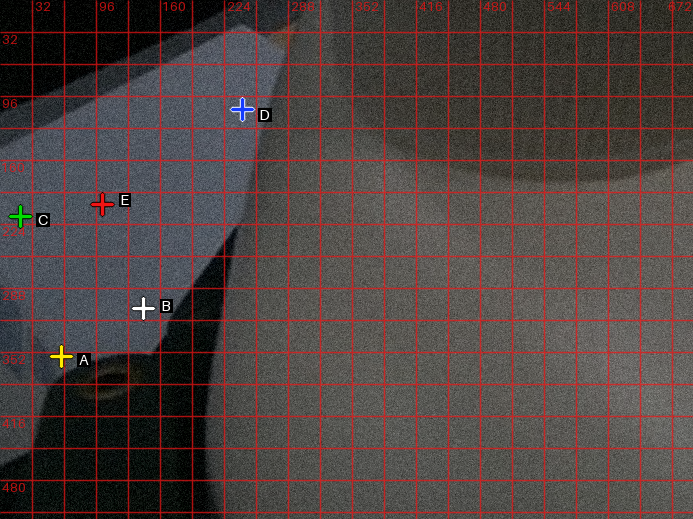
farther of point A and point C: Point C.
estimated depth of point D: 519 mm.
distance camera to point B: 415 mm.
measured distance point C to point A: 148 mm.
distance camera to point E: 469 mm.
